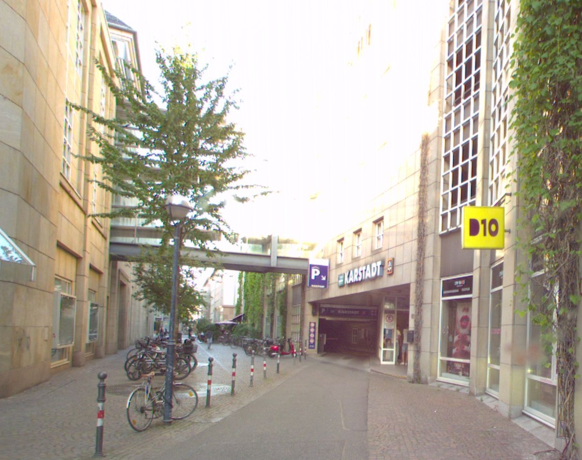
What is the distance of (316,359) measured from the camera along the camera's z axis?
2552cm

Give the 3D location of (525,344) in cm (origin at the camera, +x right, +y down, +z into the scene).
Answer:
(428, 198, 771)

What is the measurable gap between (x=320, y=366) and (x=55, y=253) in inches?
415

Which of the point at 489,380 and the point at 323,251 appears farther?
the point at 323,251

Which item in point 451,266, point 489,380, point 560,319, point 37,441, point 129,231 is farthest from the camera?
point 129,231

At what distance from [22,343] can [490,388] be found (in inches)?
417

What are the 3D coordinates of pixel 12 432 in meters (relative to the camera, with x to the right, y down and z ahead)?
(-3.96, 2.98, 7.70)

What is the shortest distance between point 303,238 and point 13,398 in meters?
17.4

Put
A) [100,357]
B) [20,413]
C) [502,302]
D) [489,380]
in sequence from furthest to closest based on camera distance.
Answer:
[100,357]
[489,380]
[20,413]
[502,302]

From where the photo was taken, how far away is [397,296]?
20.7 metres

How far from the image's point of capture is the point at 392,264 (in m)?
16.9

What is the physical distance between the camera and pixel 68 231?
1707cm

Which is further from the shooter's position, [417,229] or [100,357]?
[100,357]

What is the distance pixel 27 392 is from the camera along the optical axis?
11801 mm

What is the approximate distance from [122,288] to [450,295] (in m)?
25.6

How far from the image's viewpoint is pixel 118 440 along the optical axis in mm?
7145

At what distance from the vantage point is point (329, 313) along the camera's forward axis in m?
28.7

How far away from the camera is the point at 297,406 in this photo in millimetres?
9744

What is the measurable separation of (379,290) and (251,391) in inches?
303

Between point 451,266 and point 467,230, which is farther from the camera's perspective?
point 451,266

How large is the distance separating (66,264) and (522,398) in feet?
49.7

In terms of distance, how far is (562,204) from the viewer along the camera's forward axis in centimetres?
513

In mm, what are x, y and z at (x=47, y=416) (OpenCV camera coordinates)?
(-4108, 3258, 9044)
